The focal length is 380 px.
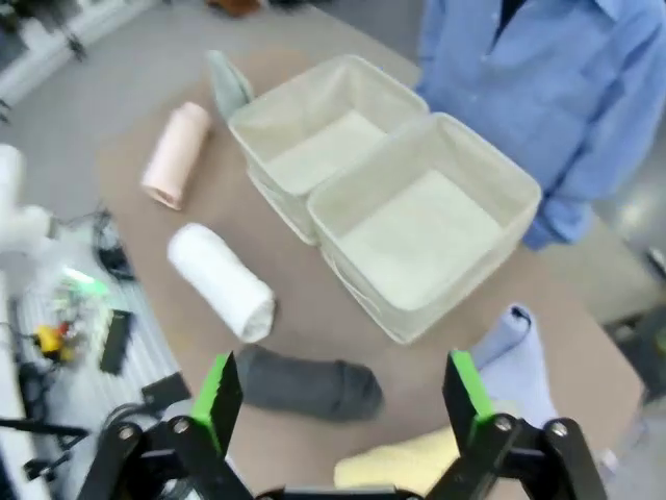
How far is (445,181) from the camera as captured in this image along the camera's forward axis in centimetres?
66.1

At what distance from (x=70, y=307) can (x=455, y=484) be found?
3.141 ft

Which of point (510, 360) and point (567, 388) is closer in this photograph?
point (510, 360)

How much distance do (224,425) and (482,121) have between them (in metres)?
0.670

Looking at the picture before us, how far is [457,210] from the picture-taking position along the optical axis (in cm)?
63.6

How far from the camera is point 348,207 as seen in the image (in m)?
0.590

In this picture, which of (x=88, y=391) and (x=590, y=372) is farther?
(x=88, y=391)

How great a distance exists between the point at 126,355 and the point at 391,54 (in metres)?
2.267

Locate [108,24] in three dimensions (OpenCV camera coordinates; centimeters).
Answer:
(-226.9, -235.2, 278.8)

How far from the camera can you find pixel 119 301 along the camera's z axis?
31.36 inches

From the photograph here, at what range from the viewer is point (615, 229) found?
1.546 meters

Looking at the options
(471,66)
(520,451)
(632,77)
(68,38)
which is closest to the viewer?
(520,451)

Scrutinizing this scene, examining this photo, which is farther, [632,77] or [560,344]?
[560,344]

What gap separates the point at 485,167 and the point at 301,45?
2220mm

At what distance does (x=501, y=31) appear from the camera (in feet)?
1.544

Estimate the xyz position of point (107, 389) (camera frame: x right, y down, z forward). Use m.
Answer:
(-0.507, 0.293, 0.705)

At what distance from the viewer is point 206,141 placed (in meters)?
0.778

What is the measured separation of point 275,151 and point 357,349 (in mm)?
411

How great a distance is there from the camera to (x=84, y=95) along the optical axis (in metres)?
2.360

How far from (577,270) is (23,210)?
1972mm

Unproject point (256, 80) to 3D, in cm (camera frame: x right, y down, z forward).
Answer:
(-19.1, -43.8, 85.0)

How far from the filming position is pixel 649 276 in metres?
1.419

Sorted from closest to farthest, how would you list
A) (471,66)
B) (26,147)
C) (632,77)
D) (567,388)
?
(632,77) → (567,388) → (471,66) → (26,147)
